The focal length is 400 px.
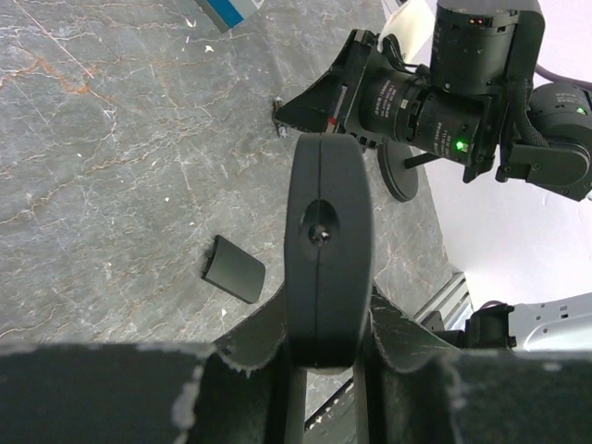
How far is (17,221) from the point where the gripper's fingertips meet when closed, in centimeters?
18.2

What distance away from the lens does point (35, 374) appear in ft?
0.115

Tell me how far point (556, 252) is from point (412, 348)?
2.562 ft

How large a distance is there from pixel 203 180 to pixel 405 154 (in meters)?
0.419

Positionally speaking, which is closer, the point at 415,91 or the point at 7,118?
the point at 7,118

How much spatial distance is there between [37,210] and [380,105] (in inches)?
9.82

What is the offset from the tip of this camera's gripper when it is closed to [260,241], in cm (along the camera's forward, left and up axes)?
(22.0, 4.4, 0.2)

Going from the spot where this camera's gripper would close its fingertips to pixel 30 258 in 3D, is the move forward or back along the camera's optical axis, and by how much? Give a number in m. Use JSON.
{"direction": "forward", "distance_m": 0.081}

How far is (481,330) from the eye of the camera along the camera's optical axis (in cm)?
48.8

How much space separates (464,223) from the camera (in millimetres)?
784

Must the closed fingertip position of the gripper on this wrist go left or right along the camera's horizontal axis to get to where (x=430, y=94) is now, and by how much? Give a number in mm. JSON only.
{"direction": "right", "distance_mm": 93}

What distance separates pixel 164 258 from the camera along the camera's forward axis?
29.1 cm

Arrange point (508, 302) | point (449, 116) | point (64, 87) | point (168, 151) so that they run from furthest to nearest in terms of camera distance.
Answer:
point (508, 302), point (168, 151), point (449, 116), point (64, 87)

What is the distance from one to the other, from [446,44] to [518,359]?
0.891 ft

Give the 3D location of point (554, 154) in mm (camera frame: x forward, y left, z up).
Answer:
(257, -178, 47)

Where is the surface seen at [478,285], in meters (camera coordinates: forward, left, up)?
(0.797, -0.382, -0.133)

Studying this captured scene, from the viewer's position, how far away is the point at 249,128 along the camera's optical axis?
0.389 meters

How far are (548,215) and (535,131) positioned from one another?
1.753 feet

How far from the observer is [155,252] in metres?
0.287

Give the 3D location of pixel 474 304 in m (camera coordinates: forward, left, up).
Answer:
(0.814, -0.380, -0.177)

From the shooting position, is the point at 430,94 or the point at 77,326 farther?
the point at 430,94

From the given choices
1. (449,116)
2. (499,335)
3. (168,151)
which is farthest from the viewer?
(499,335)

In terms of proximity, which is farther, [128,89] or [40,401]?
[128,89]

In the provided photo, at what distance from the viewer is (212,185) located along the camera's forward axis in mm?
339

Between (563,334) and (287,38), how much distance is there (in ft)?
1.518

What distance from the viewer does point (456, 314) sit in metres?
0.725

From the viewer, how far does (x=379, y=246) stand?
54.9cm
